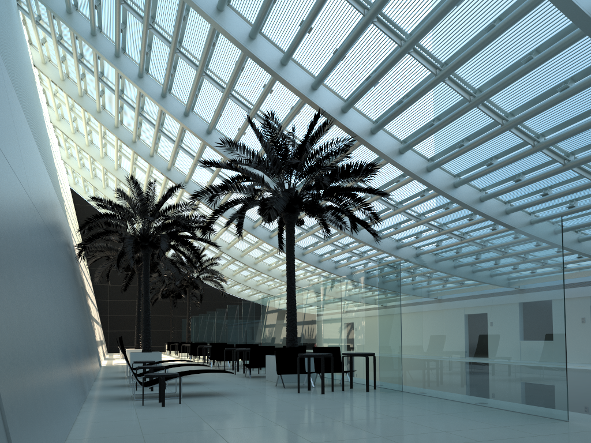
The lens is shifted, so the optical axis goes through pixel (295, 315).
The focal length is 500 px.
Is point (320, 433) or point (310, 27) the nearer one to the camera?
point (320, 433)

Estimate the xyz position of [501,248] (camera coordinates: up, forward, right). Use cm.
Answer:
(99, 753, 309)

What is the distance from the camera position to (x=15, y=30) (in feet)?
45.3

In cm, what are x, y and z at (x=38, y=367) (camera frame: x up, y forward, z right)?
(-50, 475, -243)

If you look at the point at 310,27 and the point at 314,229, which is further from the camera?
the point at 314,229

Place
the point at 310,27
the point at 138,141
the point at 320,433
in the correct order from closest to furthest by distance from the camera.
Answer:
1. the point at 320,433
2. the point at 310,27
3. the point at 138,141

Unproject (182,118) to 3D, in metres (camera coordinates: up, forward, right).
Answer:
(6.95, 17.79, -3.99)

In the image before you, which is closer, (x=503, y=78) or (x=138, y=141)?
(x=503, y=78)

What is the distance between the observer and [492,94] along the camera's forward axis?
10366mm

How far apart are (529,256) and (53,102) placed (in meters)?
26.2

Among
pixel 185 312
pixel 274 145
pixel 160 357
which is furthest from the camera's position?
pixel 185 312

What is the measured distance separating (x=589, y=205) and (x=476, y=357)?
7.91m

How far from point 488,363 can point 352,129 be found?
26.0ft

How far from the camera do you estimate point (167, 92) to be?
1730 cm

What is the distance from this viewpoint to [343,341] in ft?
41.7

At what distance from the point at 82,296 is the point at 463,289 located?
44.8 ft

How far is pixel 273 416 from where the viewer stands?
701cm

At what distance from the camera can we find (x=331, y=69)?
39.0 feet

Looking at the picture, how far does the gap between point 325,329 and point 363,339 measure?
1285mm

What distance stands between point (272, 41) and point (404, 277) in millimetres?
7173

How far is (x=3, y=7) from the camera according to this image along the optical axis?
11123 millimetres

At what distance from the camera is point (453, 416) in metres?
6.89

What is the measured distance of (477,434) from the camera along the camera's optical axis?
5654mm
